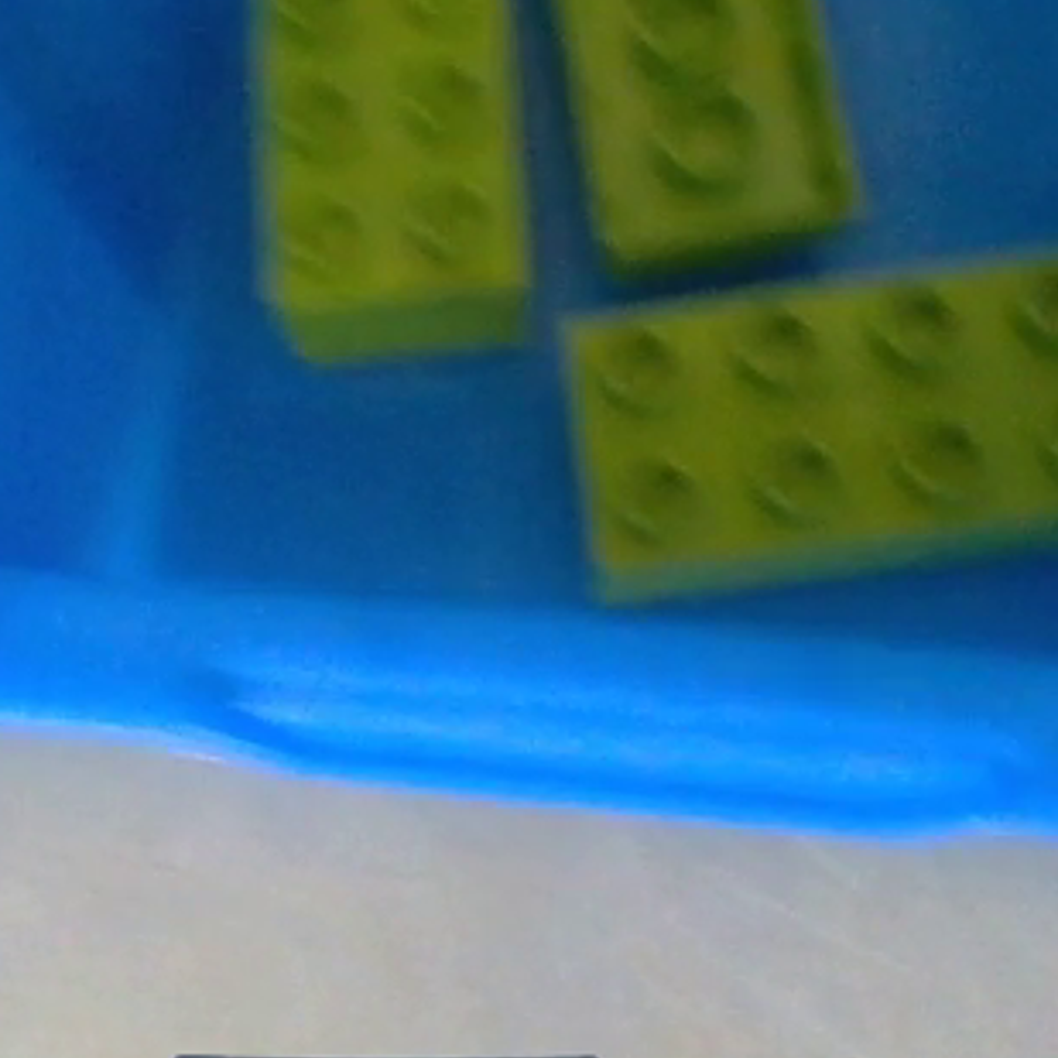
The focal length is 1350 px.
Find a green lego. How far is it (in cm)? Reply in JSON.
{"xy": [392, 142], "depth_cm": 16.9}
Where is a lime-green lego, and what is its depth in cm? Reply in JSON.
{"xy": [854, 426], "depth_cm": 15.6}
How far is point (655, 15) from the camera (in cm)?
17.3
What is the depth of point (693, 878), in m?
0.17
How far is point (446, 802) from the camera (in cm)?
18.0
